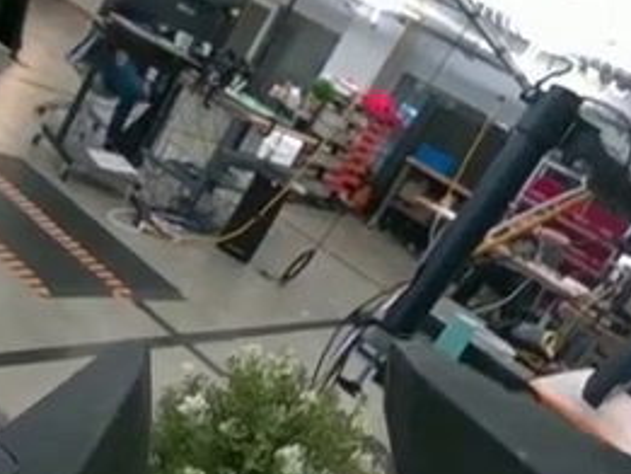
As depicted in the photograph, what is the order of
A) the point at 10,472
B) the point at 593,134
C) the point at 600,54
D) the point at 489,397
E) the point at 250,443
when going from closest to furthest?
the point at 10,472 → the point at 489,397 → the point at 250,443 → the point at 593,134 → the point at 600,54

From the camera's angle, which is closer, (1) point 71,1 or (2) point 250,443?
(2) point 250,443

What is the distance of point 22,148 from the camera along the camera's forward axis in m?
4.12

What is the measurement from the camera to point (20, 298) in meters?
2.67

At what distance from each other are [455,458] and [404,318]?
3.292 ft

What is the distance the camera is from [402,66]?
5466mm

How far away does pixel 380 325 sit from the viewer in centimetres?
106.2

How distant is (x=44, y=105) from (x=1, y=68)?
2.262ft

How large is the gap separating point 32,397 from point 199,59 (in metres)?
2.20

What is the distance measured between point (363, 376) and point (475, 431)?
3.281 ft

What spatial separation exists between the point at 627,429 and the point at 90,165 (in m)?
3.59

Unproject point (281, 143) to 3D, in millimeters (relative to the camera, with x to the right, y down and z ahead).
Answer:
(-206, -526, 4453)

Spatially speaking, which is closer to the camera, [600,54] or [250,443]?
[250,443]

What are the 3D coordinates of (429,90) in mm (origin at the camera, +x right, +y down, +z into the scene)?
(739, -987, 5448)

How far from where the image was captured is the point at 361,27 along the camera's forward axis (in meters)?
5.47

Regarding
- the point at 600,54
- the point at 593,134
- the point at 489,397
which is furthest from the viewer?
the point at 600,54

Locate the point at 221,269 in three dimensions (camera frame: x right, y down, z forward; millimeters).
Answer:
(-505, 170, 4087)

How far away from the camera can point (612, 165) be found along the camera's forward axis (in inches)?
44.15

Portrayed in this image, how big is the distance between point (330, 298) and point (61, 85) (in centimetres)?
257.7

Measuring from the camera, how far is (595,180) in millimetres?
1144

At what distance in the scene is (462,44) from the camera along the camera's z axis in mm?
5407

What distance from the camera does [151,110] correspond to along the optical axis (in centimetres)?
444.5

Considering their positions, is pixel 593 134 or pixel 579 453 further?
pixel 593 134
